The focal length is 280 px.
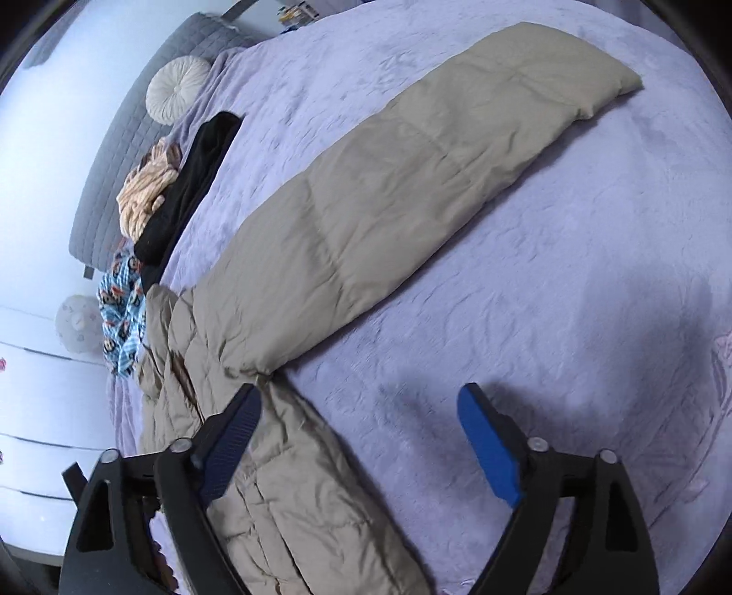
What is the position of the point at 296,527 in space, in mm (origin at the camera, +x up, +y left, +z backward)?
(-138, 40, -139)

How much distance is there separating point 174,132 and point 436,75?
1164 millimetres

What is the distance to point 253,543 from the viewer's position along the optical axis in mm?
164

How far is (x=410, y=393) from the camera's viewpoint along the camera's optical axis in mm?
144

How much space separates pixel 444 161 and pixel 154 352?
1.489ft

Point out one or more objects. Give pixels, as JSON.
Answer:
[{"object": "grey headboard", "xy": [114, 160]}, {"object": "round white cushion", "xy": [179, 89]}]

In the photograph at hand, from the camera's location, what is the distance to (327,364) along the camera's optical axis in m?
0.183

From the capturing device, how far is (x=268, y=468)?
0.168m

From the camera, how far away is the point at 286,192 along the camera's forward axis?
0.232 metres

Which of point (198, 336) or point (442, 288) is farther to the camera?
point (198, 336)

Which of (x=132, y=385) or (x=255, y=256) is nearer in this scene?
(x=255, y=256)

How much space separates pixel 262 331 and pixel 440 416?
5.33 inches

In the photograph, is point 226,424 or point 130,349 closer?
point 226,424

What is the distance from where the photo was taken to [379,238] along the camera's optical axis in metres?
0.162

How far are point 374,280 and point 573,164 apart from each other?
0.139 meters

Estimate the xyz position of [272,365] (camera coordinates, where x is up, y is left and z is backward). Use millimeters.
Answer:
(-39, 62, -194)

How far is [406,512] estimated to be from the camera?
4.91 inches

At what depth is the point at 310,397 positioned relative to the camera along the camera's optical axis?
188mm
